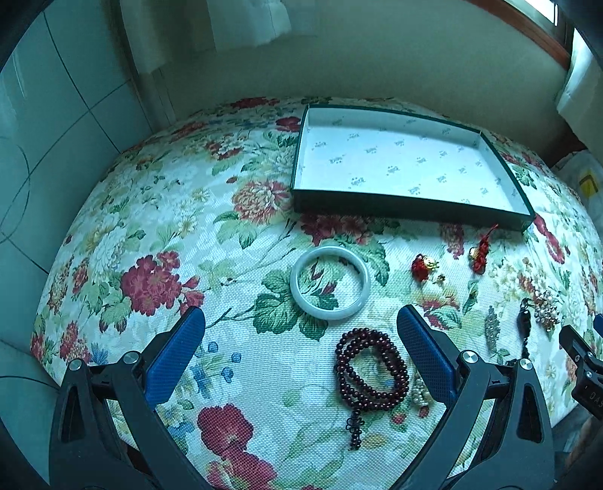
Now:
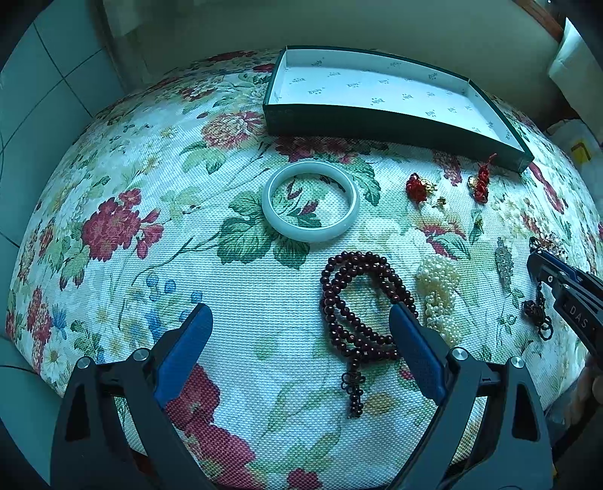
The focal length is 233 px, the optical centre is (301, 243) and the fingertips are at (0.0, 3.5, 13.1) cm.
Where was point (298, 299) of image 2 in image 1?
[317, 364]
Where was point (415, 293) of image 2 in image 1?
[408, 361]
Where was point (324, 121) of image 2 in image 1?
[344, 203]
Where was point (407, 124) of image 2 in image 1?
[418, 205]
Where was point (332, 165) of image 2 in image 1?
[349, 248]
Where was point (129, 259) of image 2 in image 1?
[173, 318]
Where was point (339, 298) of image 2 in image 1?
[349, 365]
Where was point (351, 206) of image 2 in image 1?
[363, 289]
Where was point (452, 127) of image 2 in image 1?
[458, 204]
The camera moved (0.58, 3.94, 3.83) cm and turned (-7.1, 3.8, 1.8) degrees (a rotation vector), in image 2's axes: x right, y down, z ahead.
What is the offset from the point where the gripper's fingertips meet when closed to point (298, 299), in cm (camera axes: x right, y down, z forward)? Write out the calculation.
Same point in image 1: (317, 364)
Lens distortion: too large to triangulate
Depth by eye ~ 13.7 cm
Right of the camera = (x - centre x) * depth / focal length = (298 - 301) * 13.7 / 233 = -0.2 cm
Down from the camera = (y - centre y) * depth / focal length = (299 - 243) * 13.7 / 233 = 3.3 cm
Offset = (right, down, depth) - fingertips = (-0.2, 3.3, 13.7) - (0.0, 3.5, 13.1) = (-0.2, -0.2, 0.6) cm
Would closing now pinch that exact spot? maybe
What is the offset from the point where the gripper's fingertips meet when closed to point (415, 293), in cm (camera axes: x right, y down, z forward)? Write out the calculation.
Same point in image 1: (408, 361)
Lens distortion: too large to triangulate
Depth by eye ~ 13.7 cm
Right of the camera ~ 7.5 cm
Down from the camera ~ 3.3 cm
Offset = (right, down, depth) - fingertips = (7.5, 3.3, 13.7) - (0.0, 3.5, 13.1) = (7.5, -0.2, 0.6) cm
Would closing now pinch that exact spot? no
